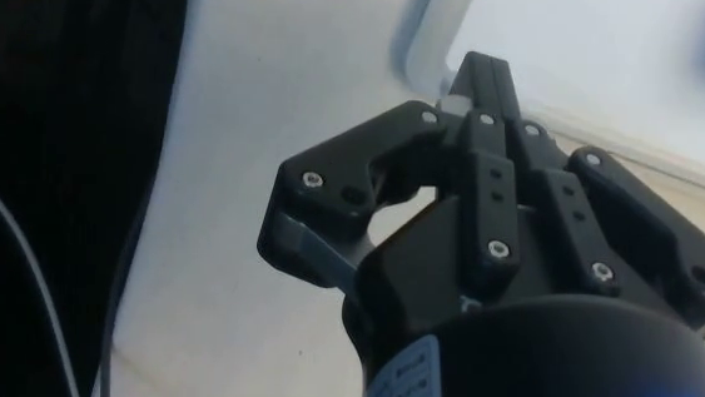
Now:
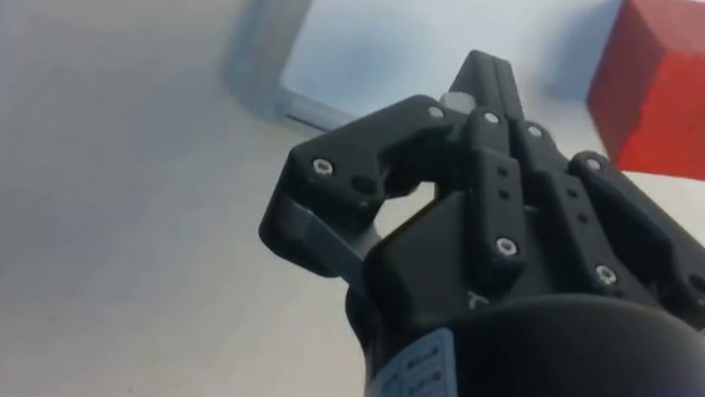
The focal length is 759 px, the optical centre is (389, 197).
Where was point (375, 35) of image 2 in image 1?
[532, 20]
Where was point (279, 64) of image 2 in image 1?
[443, 50]
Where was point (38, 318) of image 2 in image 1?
[221, 286]
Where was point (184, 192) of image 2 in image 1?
hidden
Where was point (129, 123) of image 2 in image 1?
[307, 108]
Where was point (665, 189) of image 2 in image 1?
out of view
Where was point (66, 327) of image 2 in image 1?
[245, 295]
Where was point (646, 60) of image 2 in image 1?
out of view
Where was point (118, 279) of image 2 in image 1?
hidden
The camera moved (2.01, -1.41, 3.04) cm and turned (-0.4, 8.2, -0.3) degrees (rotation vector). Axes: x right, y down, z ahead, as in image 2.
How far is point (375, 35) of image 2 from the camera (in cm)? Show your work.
Match in image 1: (532, 20)
Lens distortion: small
With the camera's turn undone = (532, 20) rotated by (0.4, -8.2, 0.3) degrees = (423, 18)
Parallax in x = 423 - 375 = 48 px
Pixels from centre = 423 - 389 = 34 px
Depth = (focal length × move right - pixels from centre × move ahead) / parallax = (759 × 2.01 - 34 × 3.04) / 48 = (1525.59 - 103.36) / 48 = 1422.23 / 48 = 29.6 cm
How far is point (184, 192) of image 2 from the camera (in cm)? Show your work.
Match in image 1: hidden, so can't triangulate
Depth by eye ≈ 35.2 cm
